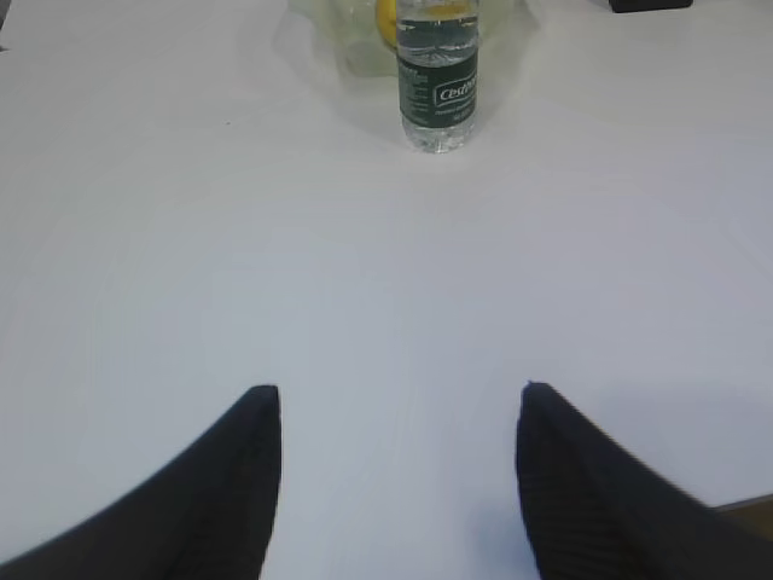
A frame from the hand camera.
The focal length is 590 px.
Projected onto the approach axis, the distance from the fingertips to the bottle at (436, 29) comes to 33.9 centimetres.
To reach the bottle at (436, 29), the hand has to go right.
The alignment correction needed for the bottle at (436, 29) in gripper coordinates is 2.9 centimetres to the right and 8.3 centimetres up.
